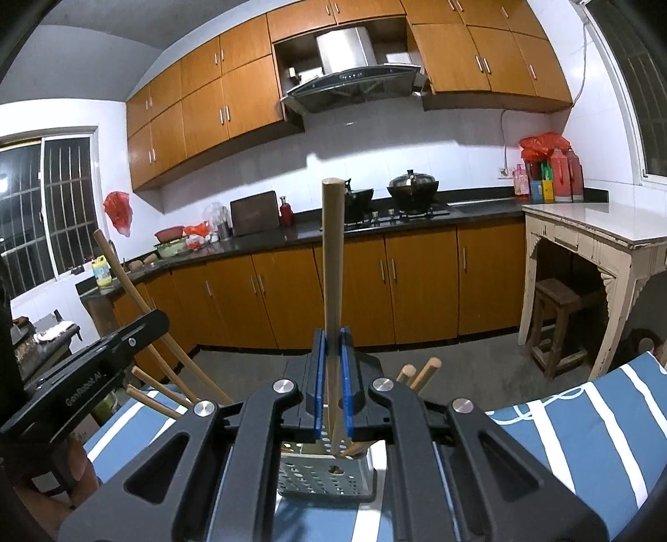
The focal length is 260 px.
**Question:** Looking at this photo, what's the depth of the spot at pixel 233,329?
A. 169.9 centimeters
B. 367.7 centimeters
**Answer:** A.

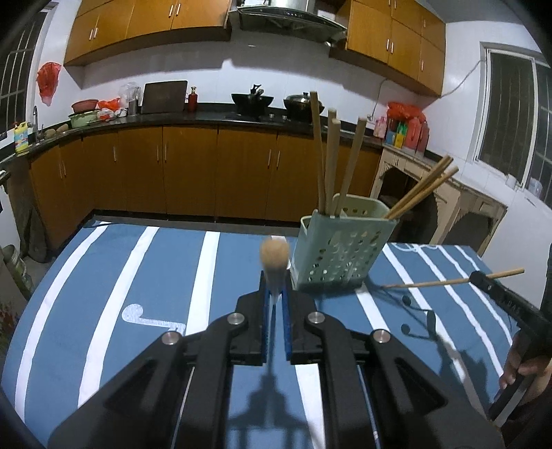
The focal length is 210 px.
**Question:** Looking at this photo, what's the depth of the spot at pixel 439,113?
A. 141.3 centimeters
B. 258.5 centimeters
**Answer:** A.

